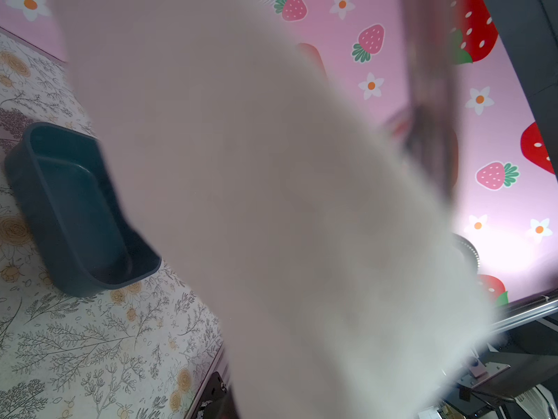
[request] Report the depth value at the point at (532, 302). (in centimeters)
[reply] 63.2 cm
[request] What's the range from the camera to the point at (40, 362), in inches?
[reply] 9.9 in
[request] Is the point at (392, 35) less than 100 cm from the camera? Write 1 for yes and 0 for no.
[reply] 1
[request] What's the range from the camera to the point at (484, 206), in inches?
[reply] 25.0 in
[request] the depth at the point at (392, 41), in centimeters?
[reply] 63.1 cm
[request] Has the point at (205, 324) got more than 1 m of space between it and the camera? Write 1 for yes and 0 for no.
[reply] 0
